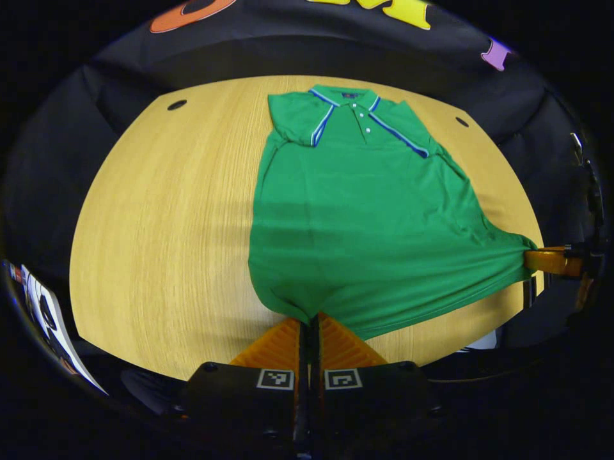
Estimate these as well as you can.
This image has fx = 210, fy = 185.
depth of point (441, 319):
166 mm
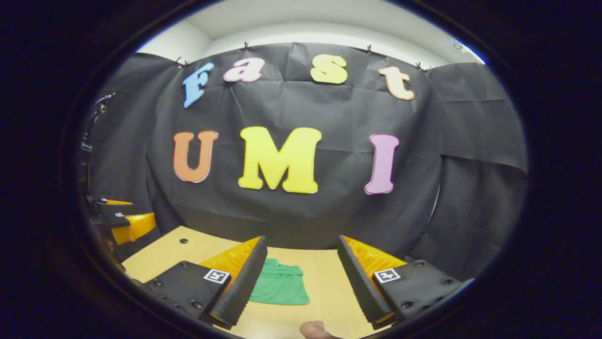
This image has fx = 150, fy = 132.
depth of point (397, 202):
645 mm
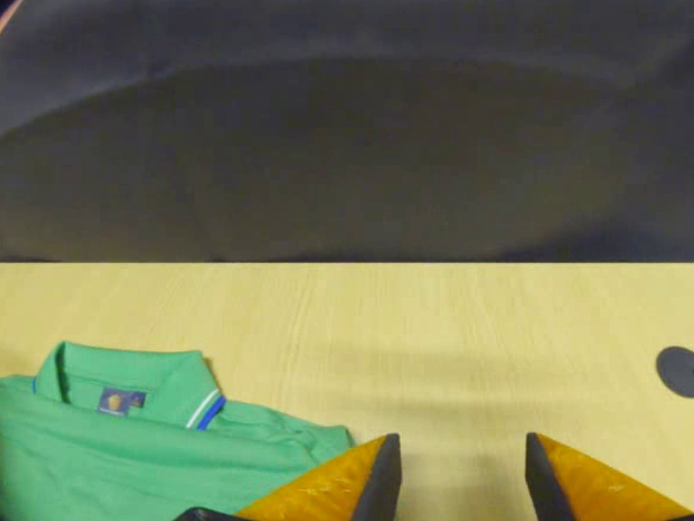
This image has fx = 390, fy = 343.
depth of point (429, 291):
289 mm
